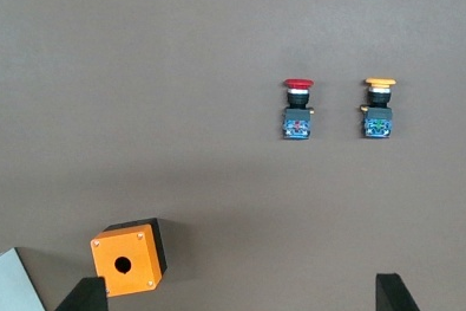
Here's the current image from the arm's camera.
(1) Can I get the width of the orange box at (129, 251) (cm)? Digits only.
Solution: 8.6
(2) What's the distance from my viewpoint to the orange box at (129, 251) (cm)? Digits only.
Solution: 58.2
